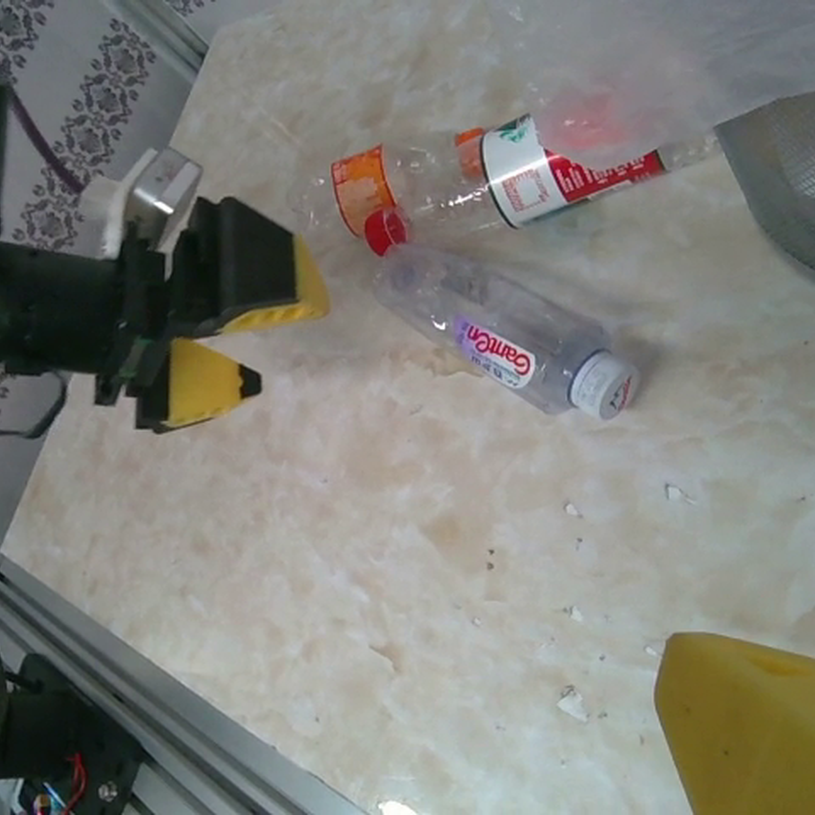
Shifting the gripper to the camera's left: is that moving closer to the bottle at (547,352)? no
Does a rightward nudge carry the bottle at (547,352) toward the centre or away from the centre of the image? away from the centre
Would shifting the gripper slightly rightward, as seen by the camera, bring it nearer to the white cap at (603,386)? yes
